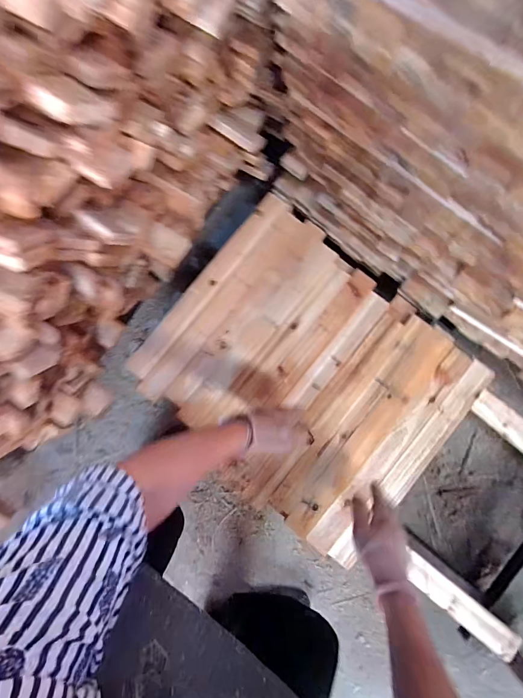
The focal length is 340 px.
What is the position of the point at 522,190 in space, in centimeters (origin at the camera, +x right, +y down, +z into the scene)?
(31.4, -19.0, 41.0)

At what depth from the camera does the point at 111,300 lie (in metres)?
0.570

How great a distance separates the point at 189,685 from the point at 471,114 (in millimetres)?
702

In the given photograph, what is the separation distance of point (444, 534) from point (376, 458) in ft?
1.120

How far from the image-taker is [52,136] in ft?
1.264

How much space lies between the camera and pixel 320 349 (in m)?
0.735

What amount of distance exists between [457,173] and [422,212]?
4.65 inches

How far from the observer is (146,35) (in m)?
0.411

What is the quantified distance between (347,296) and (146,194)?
0.445 m

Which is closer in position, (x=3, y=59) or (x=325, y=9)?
(x=3, y=59)

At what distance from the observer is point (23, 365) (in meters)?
0.473

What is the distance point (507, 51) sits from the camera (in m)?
0.312

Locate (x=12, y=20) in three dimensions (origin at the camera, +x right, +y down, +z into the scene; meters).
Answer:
(-0.230, -0.303, 0.315)

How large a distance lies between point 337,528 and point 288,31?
2.720 ft

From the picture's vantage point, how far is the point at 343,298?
0.746m

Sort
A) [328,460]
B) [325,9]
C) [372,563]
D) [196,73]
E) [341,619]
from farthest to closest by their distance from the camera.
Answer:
1. [341,619]
2. [328,460]
3. [196,73]
4. [372,563]
5. [325,9]

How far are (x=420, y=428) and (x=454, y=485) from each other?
28.1 cm

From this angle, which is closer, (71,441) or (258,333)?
(258,333)

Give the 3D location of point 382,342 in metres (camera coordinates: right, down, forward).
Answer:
(0.260, -0.015, 0.735)

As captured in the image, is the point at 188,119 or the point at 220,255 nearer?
the point at 188,119

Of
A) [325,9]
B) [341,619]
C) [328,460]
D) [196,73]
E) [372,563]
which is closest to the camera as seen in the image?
[325,9]

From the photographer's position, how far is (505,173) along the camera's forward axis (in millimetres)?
403

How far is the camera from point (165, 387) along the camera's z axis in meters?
0.717
